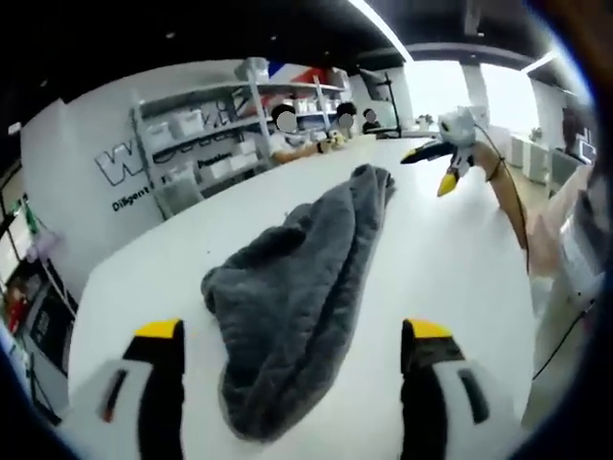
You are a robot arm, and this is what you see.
Nearer to camera: the spot at (283, 388), or the spot at (237, 293)?
spot at (283, 388)
What's the camera's distance to the spot at (325, 314), in millimetres? Just the number.
203
Checking: how far is the white table seen at (451, 278) from my camera right now, in millimetres? Just the number.
202
Does the dark grey fluffy towel seen at (306, 278) or the spot at (172, 172) sit farther from the camera?
spot at (172, 172)
distance camera the spot at (270, 236)
Measure in millimetres. Just the number.
321
How far back from the lens is the spot at (362, 99), in millimetres? Just the number.
4736
Find the distance between the spot at (394, 205) and the camera. Measure in millimetres. Just the number.
416
